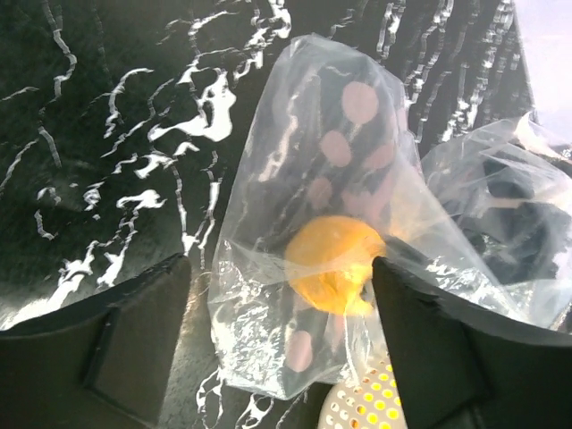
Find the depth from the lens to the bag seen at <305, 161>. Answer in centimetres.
Approximately 24.7 cm
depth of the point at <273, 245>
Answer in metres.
Approximately 0.239 m
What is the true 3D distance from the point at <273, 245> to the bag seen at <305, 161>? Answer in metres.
Approximately 0.063 m
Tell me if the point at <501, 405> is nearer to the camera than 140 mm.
Yes
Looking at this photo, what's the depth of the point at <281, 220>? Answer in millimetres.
Approximately 241 mm
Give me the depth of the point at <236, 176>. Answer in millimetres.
Approximately 215 mm
